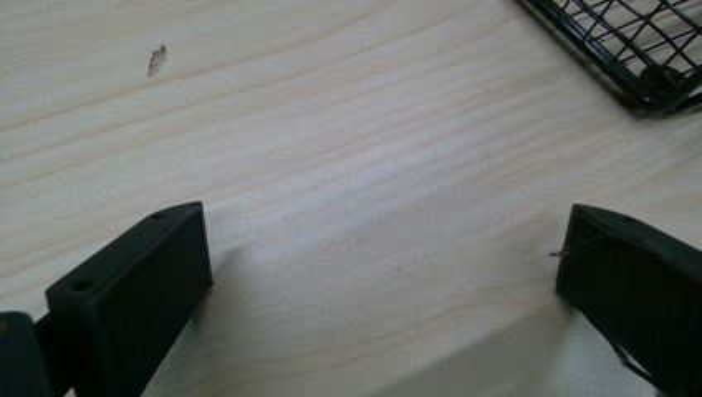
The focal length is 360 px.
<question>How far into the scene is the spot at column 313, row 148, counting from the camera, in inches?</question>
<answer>~4.5 in</answer>
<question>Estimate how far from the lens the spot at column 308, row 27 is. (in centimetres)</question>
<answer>~14.0 cm</answer>
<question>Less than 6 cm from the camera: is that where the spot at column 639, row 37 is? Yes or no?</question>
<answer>no</answer>
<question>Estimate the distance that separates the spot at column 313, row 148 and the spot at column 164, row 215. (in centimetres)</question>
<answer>~5.3 cm</answer>
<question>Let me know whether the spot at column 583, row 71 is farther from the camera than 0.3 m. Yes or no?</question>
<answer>no</answer>
